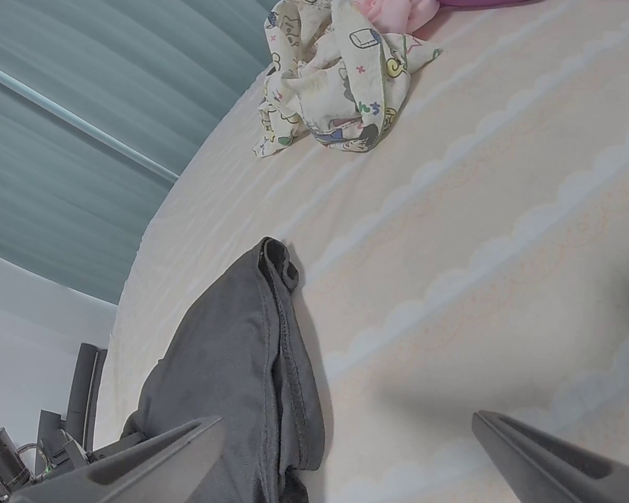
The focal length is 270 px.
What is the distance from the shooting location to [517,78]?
150mm

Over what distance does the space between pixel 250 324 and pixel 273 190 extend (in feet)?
0.624

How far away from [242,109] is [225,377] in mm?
909

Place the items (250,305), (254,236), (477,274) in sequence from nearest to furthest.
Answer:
(477,274), (250,305), (254,236)

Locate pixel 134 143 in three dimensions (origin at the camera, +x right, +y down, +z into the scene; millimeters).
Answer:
(-1085, -665, 1440)

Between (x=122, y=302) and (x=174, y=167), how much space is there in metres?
0.909

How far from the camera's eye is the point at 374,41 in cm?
21.0

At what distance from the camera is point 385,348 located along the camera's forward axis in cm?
13.9

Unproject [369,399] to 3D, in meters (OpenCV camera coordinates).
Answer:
(0.029, 0.079, 0.131)

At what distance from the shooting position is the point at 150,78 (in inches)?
48.32

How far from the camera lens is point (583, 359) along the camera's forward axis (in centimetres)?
6.9

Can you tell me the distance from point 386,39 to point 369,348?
0.911 feet

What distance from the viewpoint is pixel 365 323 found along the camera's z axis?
0.157m

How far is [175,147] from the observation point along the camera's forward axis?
60.22 inches

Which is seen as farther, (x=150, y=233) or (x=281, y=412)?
(x=150, y=233)

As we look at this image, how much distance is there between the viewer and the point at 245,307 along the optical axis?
207 mm

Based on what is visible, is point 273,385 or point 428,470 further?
point 273,385

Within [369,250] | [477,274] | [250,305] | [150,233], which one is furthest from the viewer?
[150,233]

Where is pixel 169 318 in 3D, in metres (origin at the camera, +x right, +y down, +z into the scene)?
(-0.259, 0.112, 0.440)

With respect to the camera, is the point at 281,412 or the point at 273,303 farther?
the point at 273,303

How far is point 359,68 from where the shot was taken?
21.1 cm

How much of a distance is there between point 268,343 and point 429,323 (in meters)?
0.102

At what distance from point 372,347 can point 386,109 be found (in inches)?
7.56
